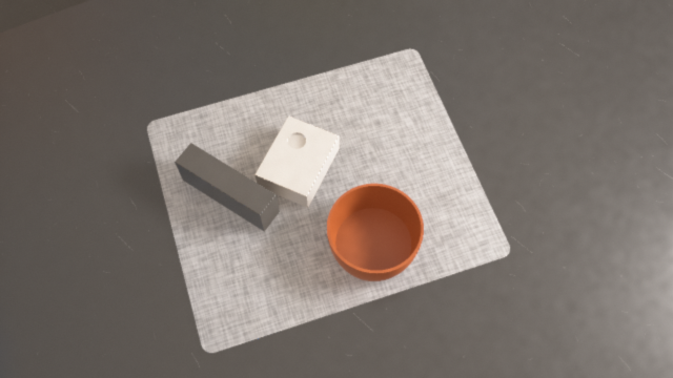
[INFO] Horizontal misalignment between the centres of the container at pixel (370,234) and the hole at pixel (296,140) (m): 0.181
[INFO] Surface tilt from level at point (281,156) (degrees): 0
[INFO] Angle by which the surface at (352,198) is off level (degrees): 85
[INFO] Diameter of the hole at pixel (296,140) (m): 0.027
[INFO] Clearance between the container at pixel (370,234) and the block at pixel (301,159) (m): 0.045
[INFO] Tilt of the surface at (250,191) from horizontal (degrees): 0
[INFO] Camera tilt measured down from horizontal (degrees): 65
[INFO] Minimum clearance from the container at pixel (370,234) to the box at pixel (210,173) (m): 0.078
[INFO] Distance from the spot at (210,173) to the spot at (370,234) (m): 0.237
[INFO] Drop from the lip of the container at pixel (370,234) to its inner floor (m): 0.058
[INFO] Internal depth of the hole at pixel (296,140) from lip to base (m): 0.006
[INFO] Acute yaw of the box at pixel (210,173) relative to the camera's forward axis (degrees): 56
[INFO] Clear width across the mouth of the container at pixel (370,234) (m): 0.121
